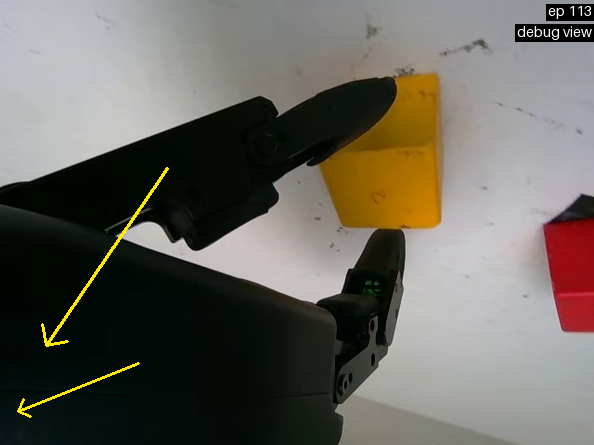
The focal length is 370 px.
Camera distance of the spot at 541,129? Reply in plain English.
16.3 cm, roughly.
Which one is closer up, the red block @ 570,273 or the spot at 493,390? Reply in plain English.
The red block @ 570,273, I think.
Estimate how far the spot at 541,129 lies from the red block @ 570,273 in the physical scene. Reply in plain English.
I get 7.6 cm.
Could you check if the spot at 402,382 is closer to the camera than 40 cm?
no
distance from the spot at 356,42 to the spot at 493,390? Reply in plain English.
Around 47.9 cm, point to point.
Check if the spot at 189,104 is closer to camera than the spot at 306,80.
no
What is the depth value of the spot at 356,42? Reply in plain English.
Its depth is about 15.4 cm.
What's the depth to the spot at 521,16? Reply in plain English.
Close to 13.1 cm.
